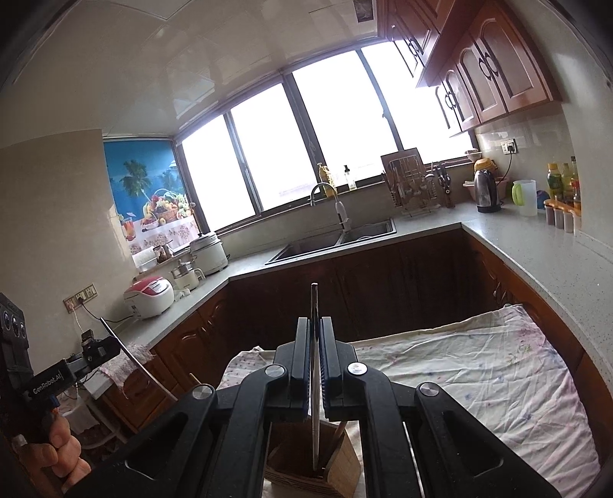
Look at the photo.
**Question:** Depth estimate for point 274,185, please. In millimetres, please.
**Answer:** 1996

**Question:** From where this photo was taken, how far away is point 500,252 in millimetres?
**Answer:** 594

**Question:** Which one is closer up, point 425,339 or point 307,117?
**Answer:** point 425,339

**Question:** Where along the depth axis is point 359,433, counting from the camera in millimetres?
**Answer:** 320

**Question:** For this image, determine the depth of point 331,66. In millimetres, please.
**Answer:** 1469

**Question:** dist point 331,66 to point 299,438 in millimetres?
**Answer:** 2247

